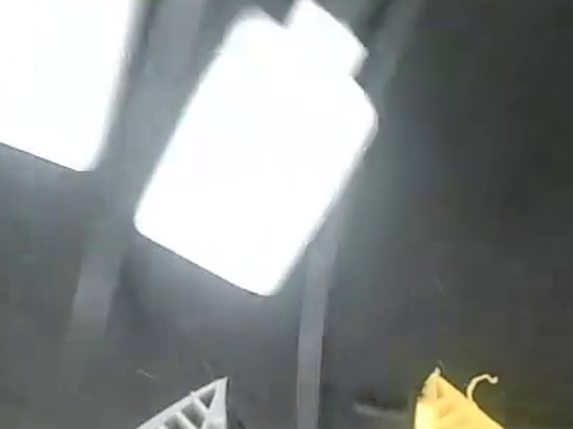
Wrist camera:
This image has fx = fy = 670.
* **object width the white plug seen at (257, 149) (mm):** 35
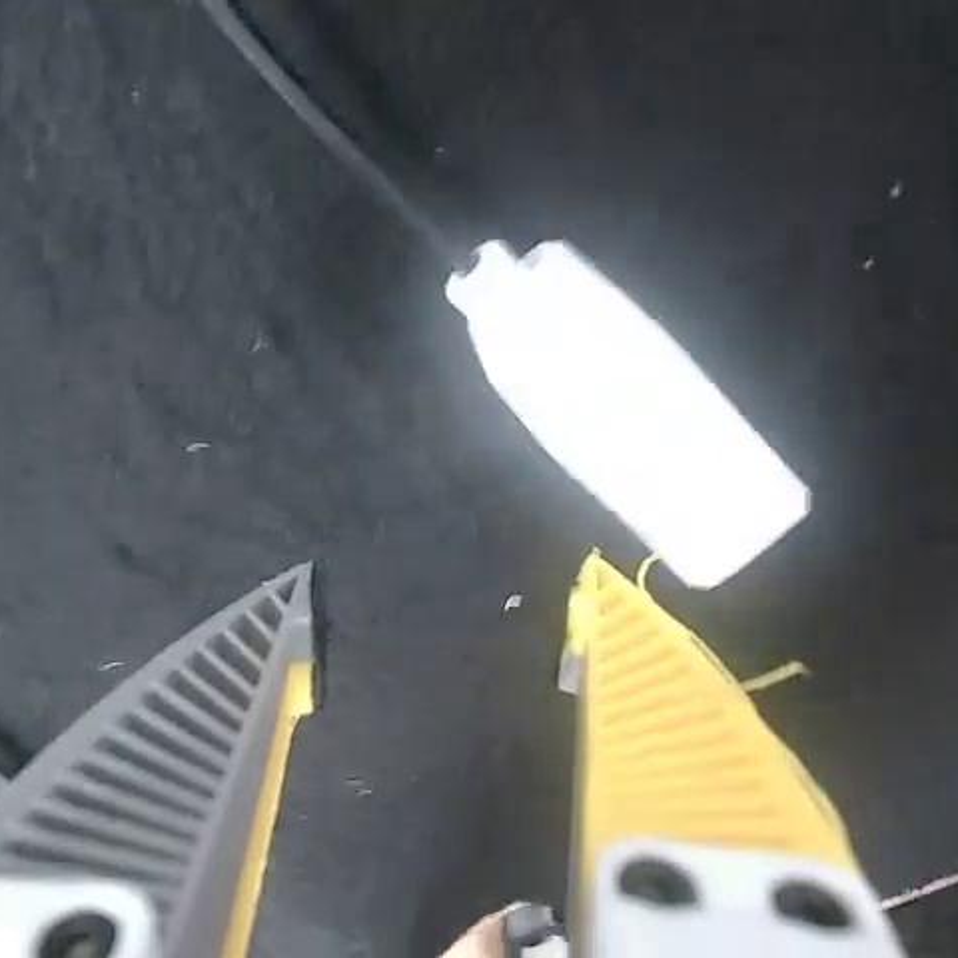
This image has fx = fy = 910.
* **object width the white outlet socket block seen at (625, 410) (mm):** 28
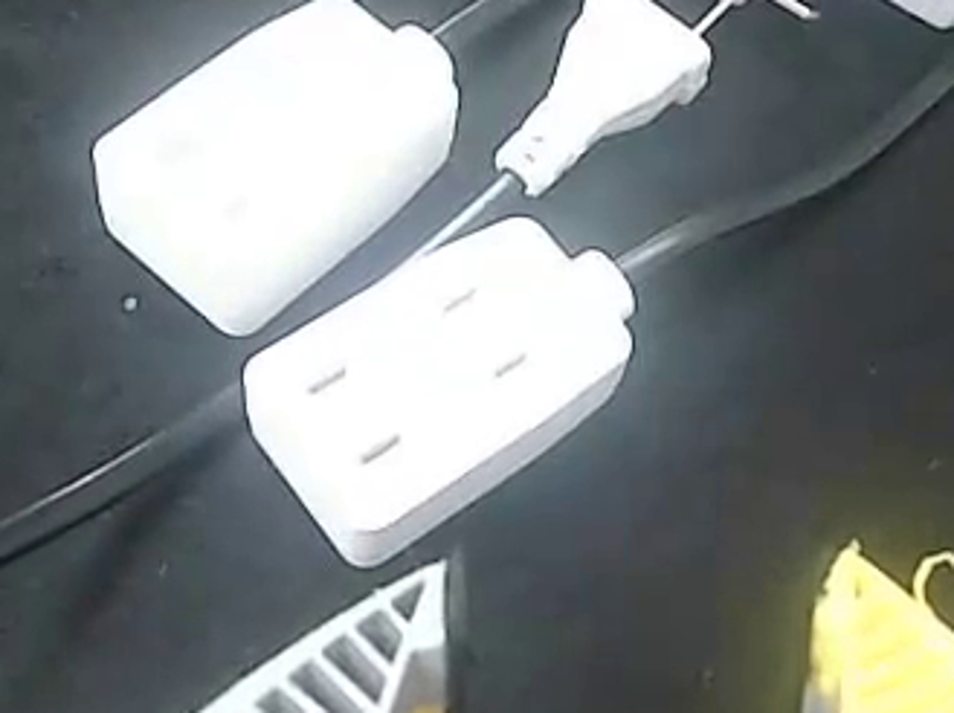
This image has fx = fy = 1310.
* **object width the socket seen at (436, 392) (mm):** 31
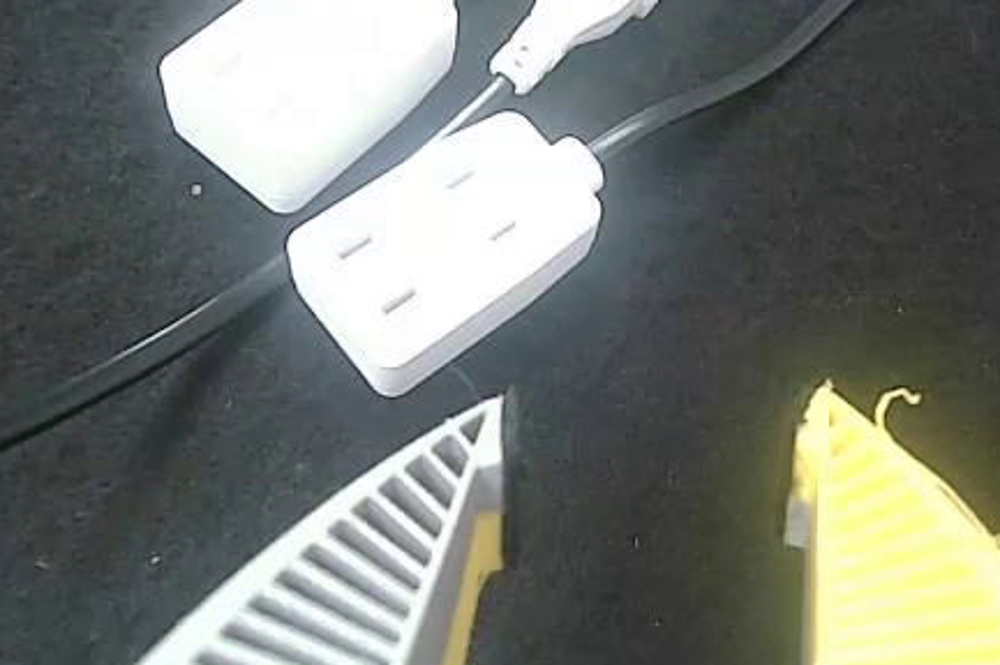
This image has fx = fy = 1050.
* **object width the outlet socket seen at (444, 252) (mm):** 32
